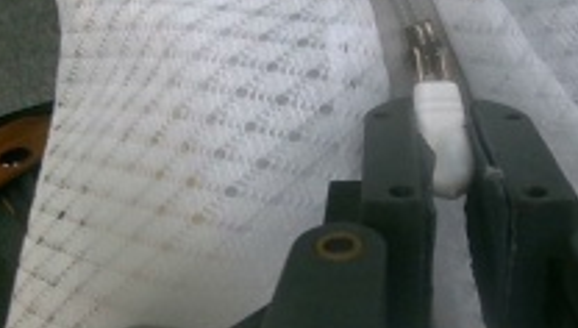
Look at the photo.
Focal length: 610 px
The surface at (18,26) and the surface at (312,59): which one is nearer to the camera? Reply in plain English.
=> The surface at (312,59) is closest.
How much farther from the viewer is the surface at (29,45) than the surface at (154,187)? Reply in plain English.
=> That's about 42 in.
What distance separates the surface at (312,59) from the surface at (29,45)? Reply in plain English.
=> Somewhere around 47 in.
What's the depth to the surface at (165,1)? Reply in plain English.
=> The surface at (165,1) sits about 5 in away.
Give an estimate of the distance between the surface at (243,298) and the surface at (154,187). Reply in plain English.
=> Straight line: 1 in.
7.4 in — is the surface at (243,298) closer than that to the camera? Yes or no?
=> Yes.
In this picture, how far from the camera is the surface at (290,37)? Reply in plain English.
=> Roughly 4 in.
